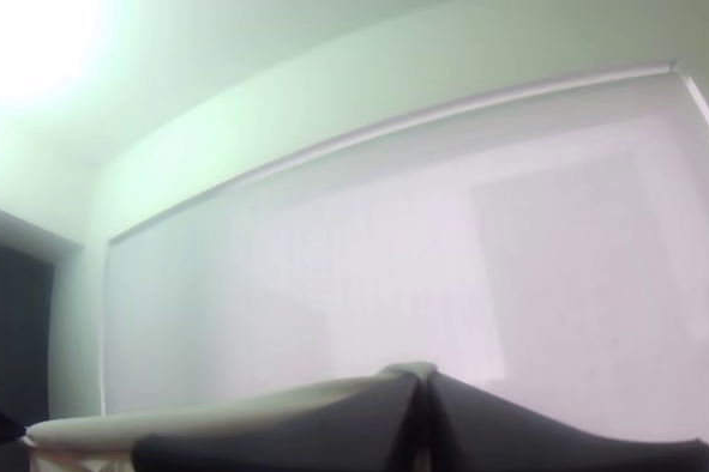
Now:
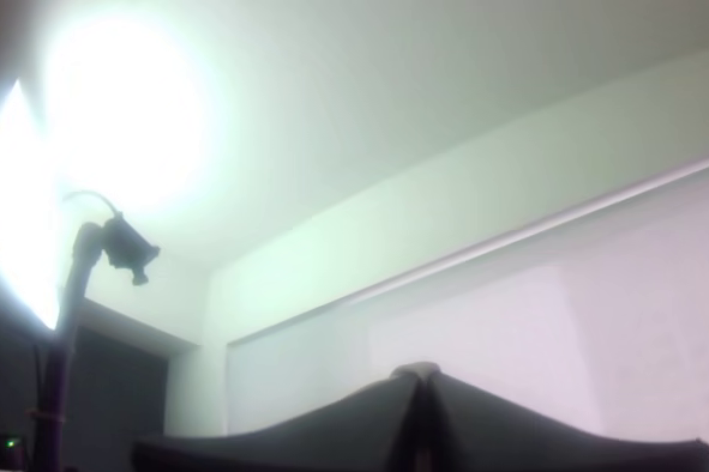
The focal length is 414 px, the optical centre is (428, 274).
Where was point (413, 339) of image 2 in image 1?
[296, 229]
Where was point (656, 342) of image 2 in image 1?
[579, 250]
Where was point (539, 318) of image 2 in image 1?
[441, 210]
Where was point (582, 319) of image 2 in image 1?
[492, 215]
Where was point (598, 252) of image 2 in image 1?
[516, 144]
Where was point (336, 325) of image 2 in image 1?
[216, 214]
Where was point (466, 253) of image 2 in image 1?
[364, 135]
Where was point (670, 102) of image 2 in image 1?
[617, 10]
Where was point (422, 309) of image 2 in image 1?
[309, 196]
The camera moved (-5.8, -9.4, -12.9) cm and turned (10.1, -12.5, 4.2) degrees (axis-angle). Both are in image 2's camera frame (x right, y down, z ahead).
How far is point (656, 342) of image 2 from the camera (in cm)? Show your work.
Match in image 1: (579, 250)
Lens distortion: too large to triangulate
Depth ≈ 79.1 cm
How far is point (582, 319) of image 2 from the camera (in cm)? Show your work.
Match in image 1: (492, 215)
Lens distortion: too large to triangulate
Depth ≈ 88.9 cm
